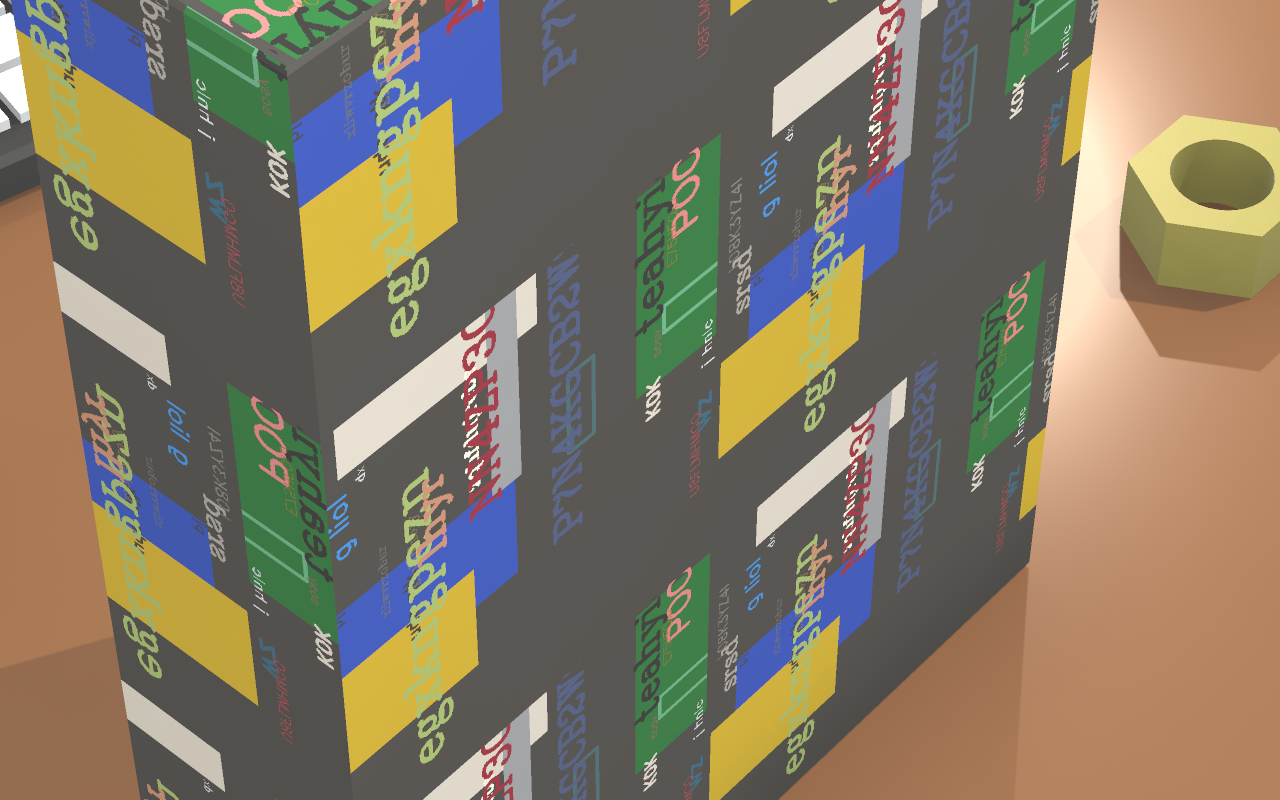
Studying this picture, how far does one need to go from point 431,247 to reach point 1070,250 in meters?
0.350

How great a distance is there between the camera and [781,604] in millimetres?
687

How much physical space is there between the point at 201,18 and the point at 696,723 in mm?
241

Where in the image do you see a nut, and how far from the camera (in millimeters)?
(1198, 231), 826 millimeters

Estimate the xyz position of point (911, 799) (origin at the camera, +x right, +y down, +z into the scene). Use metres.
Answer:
(0.056, 0.083, 0.735)

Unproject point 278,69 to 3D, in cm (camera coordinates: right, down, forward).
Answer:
(-4.9, -4.4, 47.7)

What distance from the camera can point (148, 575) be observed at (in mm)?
596

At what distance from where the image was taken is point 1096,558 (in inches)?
30.76

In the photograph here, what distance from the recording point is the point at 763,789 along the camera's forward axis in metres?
0.726

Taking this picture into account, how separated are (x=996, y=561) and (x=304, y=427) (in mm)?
269

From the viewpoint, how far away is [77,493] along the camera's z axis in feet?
2.605

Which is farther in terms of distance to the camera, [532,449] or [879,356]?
[879,356]

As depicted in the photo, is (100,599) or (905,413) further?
(100,599)

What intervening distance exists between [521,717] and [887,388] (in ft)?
0.339

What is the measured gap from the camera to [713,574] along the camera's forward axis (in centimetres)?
65.7

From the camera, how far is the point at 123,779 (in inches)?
29.07

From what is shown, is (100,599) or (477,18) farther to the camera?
(100,599)

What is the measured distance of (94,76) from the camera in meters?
0.512
